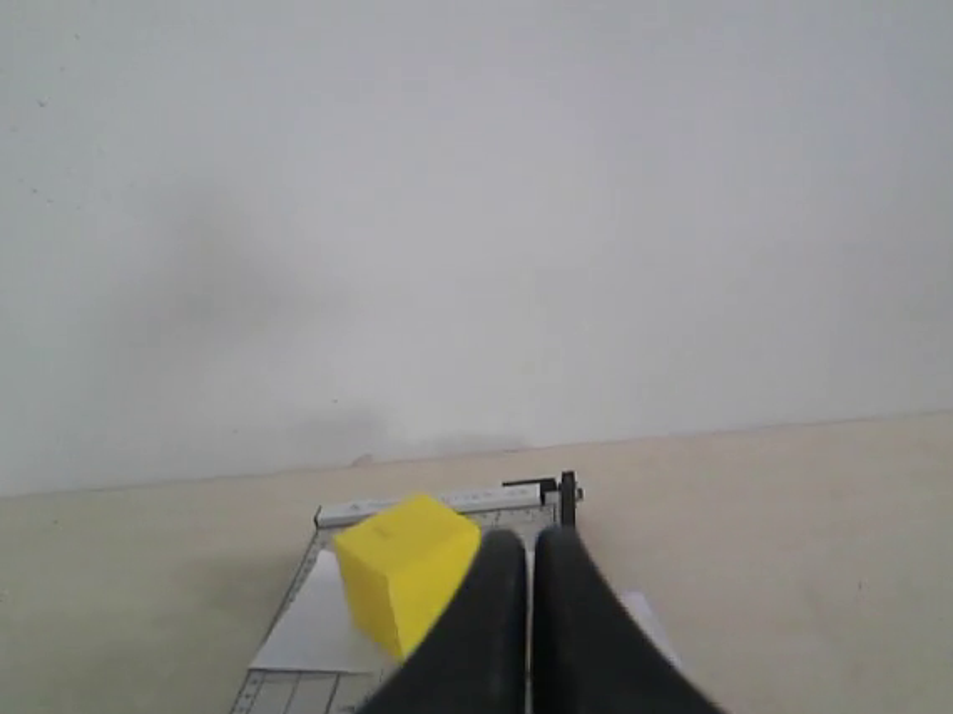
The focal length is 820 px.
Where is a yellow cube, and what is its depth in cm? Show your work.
Position in the image: (407, 555)
Edge pixels: (355, 622), (441, 502)
Span in the image = sqrt((441 - 355)^2 + (622 - 502)^2) = 148 px
Actual span: about 8.4 cm
Distance from the camera = focal length * actual span / span in the image = 820 * 8.4 / 148 = 46.5 cm
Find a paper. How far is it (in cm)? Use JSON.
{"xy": [313, 636], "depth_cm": 48.6}
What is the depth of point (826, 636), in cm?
48.2
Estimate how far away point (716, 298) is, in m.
0.687
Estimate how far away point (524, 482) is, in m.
0.613
